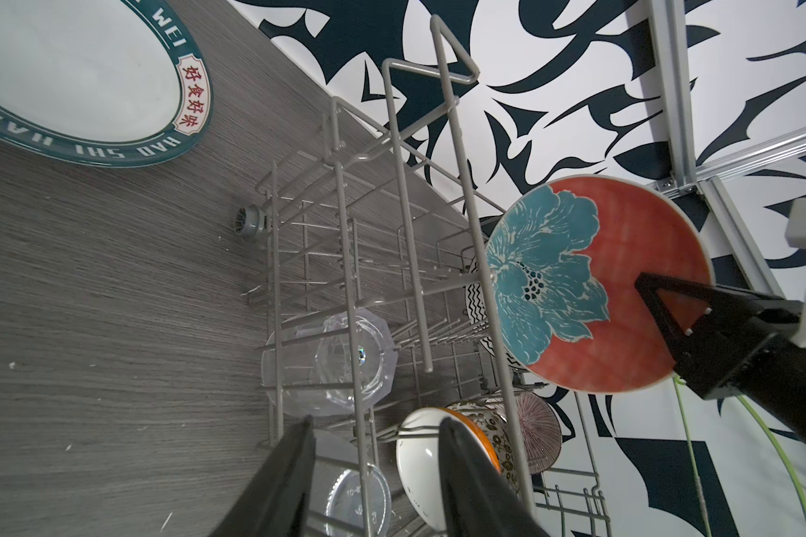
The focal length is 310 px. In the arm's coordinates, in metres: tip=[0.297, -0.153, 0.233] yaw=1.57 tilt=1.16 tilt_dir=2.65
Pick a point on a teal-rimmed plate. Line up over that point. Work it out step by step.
Teal-rimmed plate: pixel (63, 71)
Where the gripper would land: (155, 439)
Offset right in the image ≈ -0.133 m
Offset up in the image ≈ 0.239 m
Image right, in the arm's axes = (cos(yaw), sin(yaw)) = (cos(1.57), sin(1.57)) = (0.001, 1.000)
Image up, in the arm's axes = (-sin(yaw), cos(yaw)) = (-1.000, 0.001)
Move = offset right · image right + offset up · image up = -0.133 · (0.001, 1.000) + 0.239 · (-1.000, 0.001) = (-0.239, -0.133) m
New position = tip + move = (0.297, -0.153) + (-0.239, -0.133) = (0.058, -0.286) m
Length of the move = √((-0.239)² + (-0.133)²) = 0.274 m
Lined up already (within 0.02 m)? 0.274 ≥ 0.02, so no
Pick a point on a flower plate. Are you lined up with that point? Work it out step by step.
Flower plate: pixel (590, 287)
Where the gripper would land: (155, 439)
Offset right in the image ≈ 0.312 m
Offset up in the image ≈ 0.137 m
Image right, in the arm's axes = (cos(yaw), sin(yaw)) = (cos(1.57), sin(1.57)) = (0.001, 1.000)
Image up, in the arm's axes = (-sin(yaw), cos(yaw)) = (-1.000, 0.001)
Move = offset right · image right + offset up · image up = 0.312 · (0.001, 1.000) + 0.137 · (-1.000, 0.001) = (-0.137, 0.312) m
New position = tip + move = (0.297, -0.153) + (-0.137, 0.312) = (0.160, 0.159) m
Length of the move = √((-0.137)² + 0.312²) = 0.341 m
Lined up (within 0.02 m)? 0.341 ≥ 0.02, so no
